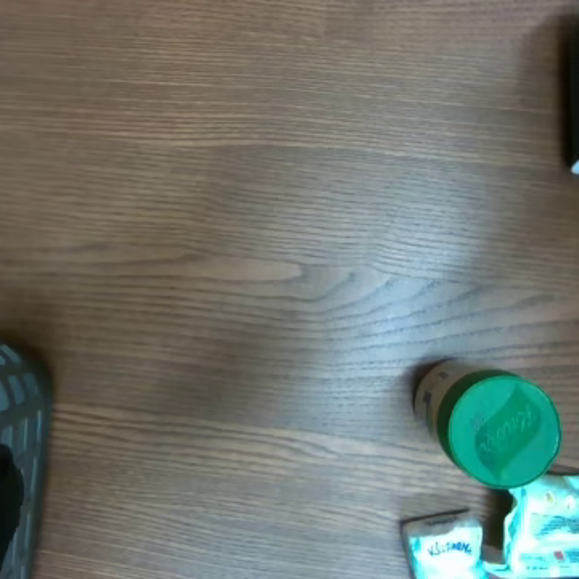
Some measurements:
To head to the packet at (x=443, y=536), should the jar lid move down or up in the image?
down
Is the jar lid too wide to fit in a gripper that opens to 2 inches? Write 1 for yes and 0 for no.
1
For horizontal centring in the photo, must the jar lid travel left or right?
left
